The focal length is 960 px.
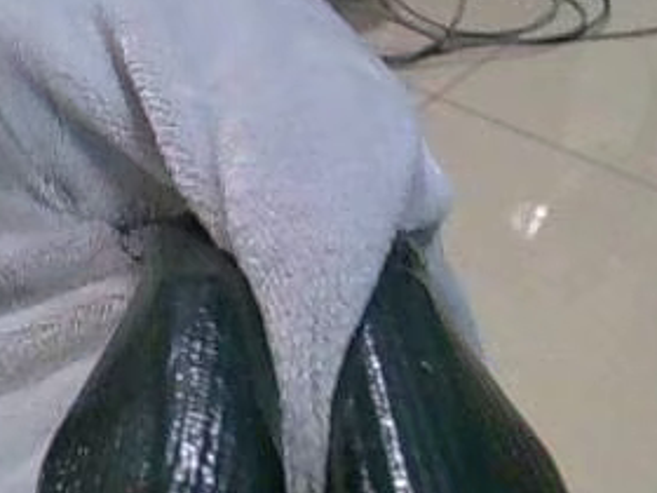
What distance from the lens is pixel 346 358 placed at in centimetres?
7.0

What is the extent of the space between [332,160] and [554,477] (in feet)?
0.104

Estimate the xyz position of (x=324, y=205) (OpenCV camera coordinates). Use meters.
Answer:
(0.000, -0.003, 0.080)

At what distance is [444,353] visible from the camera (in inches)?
2.81

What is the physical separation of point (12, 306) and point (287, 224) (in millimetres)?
51

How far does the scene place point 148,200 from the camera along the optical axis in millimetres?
101

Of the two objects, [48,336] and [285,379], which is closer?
[285,379]

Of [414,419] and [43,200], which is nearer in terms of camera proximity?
[414,419]

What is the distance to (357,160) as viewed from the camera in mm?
87

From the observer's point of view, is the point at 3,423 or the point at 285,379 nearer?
the point at 285,379

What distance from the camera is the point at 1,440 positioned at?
10.1 centimetres

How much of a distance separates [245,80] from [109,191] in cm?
2.2

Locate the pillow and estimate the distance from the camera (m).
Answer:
[64,106], 0.102 m

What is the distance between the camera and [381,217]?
8.2 cm

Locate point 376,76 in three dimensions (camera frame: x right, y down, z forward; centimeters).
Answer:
(0.5, -1.9, 10.5)

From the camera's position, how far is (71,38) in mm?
102

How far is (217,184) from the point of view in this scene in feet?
0.266
